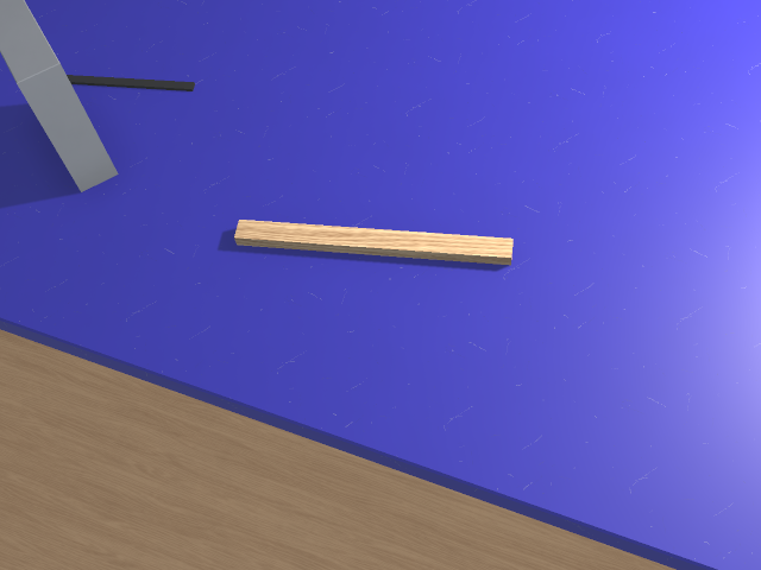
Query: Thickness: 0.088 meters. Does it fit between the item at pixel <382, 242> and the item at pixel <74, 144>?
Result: Yes
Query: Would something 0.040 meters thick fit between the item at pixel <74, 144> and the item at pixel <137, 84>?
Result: No
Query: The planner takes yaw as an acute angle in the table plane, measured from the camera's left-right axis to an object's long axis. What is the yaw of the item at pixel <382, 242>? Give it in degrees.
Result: 8
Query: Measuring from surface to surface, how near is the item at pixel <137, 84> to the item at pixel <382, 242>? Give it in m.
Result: 0.198
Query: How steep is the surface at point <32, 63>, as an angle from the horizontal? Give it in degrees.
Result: 0
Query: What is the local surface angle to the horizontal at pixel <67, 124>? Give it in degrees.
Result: 90
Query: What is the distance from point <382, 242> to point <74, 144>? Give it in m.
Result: 0.318
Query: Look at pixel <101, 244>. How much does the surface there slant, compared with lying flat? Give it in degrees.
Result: 0
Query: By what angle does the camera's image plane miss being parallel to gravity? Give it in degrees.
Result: 58
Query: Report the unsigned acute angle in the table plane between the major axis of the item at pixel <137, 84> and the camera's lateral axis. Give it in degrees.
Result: 9
